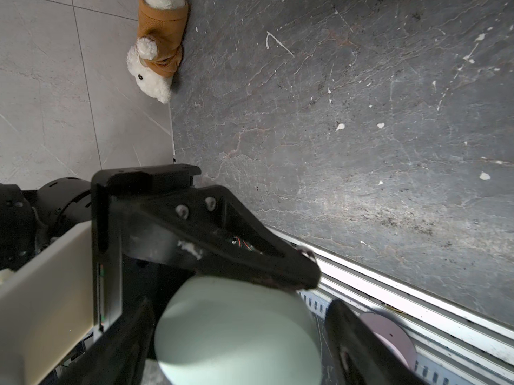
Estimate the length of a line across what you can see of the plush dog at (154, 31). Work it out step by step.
Real size ≈ 9.1 cm
Edges: (137, 30), (182, 35)
Apparent size = √((182 − 137)² + (35 − 30)²) = 45 px
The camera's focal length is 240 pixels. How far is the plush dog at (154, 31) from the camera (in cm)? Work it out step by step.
Distance = focal length × real size ÷ apparent size = 240 × 9.1 ÷ 45 = 48.5 cm
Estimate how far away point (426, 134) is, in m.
0.275
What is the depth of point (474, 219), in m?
0.261
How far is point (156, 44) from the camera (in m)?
0.471
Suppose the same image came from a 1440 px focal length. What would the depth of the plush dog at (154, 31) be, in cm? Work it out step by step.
Distance = focal length × real size ÷ apparent size = 1440 × 9.1 ÷ 45 = 291.2 cm
